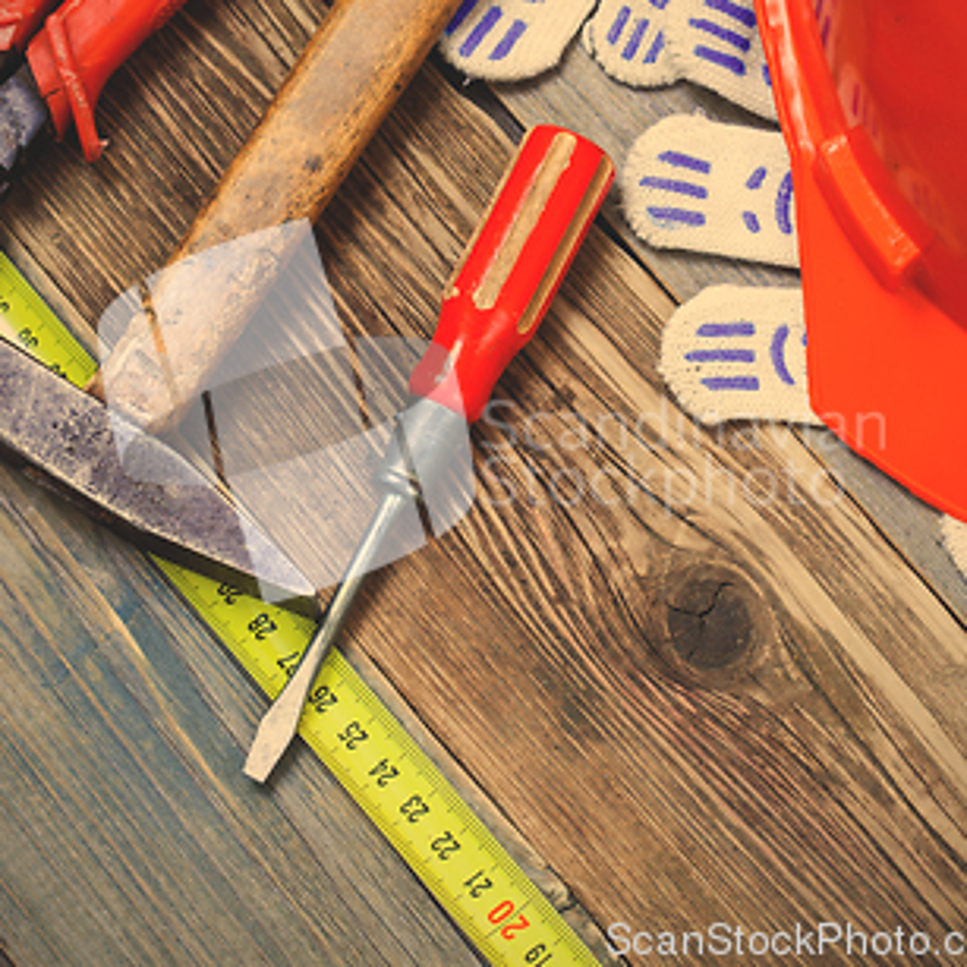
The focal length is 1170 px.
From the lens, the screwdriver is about 24.4 cm away.
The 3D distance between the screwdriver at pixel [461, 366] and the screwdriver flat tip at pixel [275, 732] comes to 8.7 cm.
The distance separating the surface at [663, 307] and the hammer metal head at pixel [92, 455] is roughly 13.2 cm.
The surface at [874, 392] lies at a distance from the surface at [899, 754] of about 8.3 cm.
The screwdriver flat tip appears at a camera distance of 24.9 cm.
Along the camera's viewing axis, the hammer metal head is 23.9 cm out.
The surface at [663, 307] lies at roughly 27.6 cm from the camera.
